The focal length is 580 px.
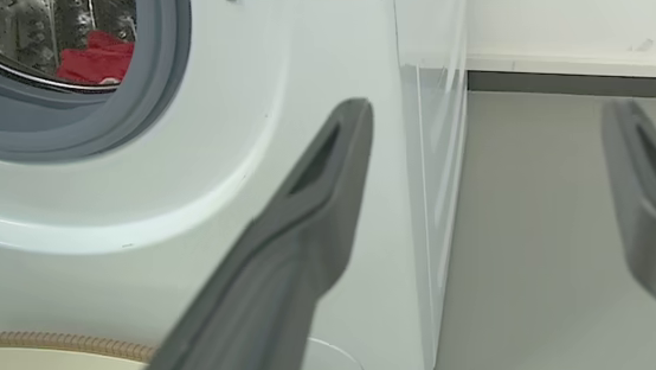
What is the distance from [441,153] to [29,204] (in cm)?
35.2

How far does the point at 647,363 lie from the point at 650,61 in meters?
0.524

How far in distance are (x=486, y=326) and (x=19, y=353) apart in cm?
45.3

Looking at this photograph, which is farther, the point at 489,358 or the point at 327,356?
the point at 489,358

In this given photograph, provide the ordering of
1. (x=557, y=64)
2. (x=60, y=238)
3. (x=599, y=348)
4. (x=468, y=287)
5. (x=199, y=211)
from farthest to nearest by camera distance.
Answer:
(x=557, y=64) → (x=468, y=287) → (x=599, y=348) → (x=60, y=238) → (x=199, y=211)

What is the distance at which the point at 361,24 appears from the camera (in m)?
0.330

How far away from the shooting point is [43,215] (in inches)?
22.04

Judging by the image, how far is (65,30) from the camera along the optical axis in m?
0.767

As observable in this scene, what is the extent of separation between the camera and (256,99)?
411 mm

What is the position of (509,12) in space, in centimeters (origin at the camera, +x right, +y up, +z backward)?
(29.4, 28.5, -91.8)

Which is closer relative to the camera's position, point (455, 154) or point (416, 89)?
point (416, 89)

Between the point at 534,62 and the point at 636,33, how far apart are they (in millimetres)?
180

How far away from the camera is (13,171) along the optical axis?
1.757 ft

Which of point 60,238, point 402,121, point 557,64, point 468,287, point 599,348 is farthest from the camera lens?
point 557,64

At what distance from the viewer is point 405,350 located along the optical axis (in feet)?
1.806

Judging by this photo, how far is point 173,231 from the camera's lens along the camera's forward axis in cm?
50.4

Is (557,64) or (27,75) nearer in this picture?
(27,75)

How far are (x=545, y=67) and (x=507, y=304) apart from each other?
451 mm

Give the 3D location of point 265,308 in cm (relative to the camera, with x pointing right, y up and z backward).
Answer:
(-0.7, -1.4, -7.8)

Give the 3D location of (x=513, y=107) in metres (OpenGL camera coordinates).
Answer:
(0.318, 0.132, -0.989)

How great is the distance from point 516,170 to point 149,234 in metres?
0.552

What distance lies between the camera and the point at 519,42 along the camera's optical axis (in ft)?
3.116

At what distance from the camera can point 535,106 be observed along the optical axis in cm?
97.8
